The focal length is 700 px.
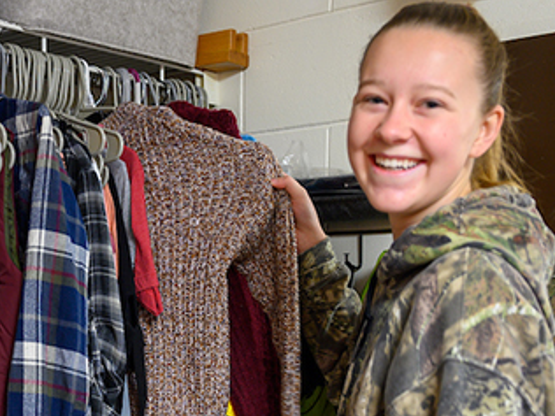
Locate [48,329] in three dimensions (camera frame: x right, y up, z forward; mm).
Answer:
(-412, -219, 1200)

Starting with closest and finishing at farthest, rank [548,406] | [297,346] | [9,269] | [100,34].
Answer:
[548,406] → [9,269] → [297,346] → [100,34]

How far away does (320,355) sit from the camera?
151 cm

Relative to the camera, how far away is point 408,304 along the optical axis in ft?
2.71

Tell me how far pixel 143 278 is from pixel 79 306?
0.74 ft

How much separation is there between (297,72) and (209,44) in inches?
11.3

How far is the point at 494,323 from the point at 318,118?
1.38 m

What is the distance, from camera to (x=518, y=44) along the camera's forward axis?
1821mm

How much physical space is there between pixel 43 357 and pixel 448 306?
0.74 m

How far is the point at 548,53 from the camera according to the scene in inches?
70.2

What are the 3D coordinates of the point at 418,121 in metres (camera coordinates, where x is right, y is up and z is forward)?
(0.16, 0.10, 0.90)

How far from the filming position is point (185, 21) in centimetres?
207

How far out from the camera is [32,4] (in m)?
1.59

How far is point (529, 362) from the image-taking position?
0.78m

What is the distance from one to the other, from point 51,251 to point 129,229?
0.29m

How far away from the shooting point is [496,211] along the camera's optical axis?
0.86 m

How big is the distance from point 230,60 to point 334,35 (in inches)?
12.4

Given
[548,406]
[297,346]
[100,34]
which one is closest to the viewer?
[548,406]

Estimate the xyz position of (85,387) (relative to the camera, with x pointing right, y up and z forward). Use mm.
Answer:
(-351, -328, 1226)

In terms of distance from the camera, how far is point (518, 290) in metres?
0.80

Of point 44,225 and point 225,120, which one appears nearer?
point 44,225

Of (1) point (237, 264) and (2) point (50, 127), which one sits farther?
(1) point (237, 264)

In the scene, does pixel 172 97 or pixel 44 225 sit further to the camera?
pixel 172 97
